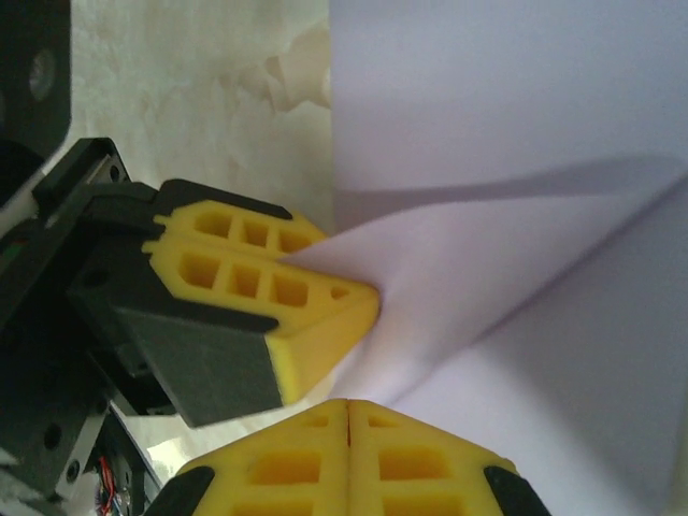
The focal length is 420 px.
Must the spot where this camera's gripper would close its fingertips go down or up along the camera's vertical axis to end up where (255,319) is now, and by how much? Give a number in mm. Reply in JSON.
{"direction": "up", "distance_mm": 21}

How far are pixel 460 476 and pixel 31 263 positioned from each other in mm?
102

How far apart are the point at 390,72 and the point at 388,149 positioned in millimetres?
22

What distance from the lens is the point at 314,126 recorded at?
5.77 inches

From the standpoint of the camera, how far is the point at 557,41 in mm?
89

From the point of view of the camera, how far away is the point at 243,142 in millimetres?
180

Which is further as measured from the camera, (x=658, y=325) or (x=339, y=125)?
(x=339, y=125)

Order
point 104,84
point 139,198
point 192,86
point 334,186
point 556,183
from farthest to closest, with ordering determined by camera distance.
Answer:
point 104,84, point 192,86, point 334,186, point 139,198, point 556,183

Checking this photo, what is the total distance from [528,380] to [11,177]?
132 millimetres

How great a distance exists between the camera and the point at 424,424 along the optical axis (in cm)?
7.8

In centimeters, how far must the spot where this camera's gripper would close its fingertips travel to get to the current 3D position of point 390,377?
4.1

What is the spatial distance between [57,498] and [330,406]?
0.079 metres

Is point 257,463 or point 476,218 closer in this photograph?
point 257,463

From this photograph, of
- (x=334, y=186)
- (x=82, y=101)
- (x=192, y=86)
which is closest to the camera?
(x=334, y=186)

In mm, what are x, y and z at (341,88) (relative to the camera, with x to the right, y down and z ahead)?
(-1, -56, 135)

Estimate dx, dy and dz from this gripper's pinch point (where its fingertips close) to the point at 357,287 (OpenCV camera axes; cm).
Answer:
(0.3, -2.8, 3.0)

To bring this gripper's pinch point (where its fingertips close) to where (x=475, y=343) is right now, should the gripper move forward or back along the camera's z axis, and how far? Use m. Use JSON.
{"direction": "forward", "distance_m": 0.018}

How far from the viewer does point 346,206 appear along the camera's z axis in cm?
14.0

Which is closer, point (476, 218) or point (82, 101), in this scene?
point (476, 218)

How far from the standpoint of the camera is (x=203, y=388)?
11.4 centimetres

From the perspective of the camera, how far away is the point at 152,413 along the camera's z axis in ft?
0.445

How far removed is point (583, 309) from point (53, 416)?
12.4 centimetres

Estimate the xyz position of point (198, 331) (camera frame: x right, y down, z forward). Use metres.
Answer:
(-0.034, 0.016, 0.098)

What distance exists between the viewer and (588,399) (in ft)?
0.303

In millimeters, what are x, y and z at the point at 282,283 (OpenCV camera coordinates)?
(-17, 6, 117)

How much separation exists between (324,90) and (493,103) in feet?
0.204

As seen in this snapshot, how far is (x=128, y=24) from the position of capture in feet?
0.843
